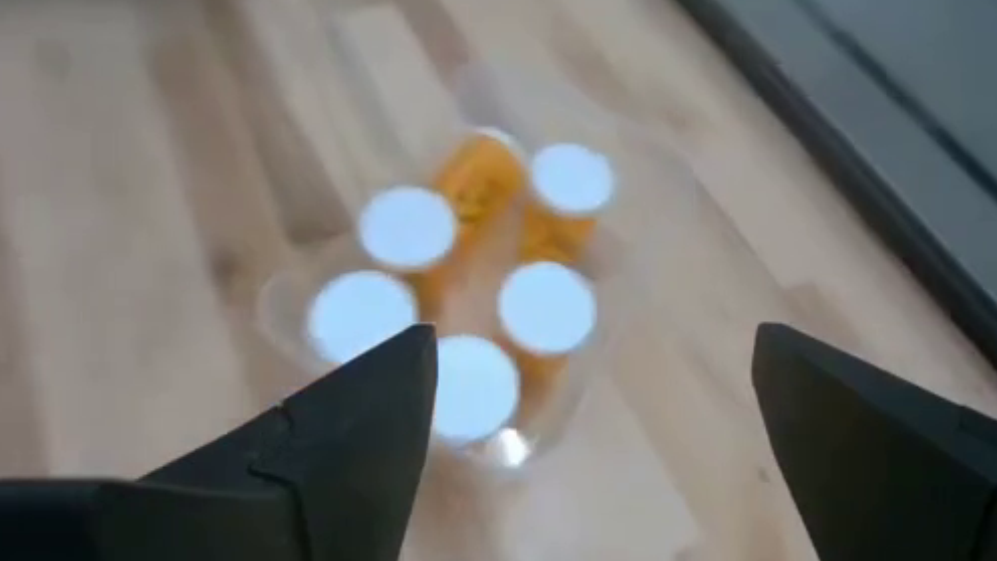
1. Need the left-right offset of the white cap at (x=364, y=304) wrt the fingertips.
left by 85 mm
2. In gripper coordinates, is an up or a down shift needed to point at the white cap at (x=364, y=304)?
down
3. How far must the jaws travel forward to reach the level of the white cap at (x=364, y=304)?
~160 mm
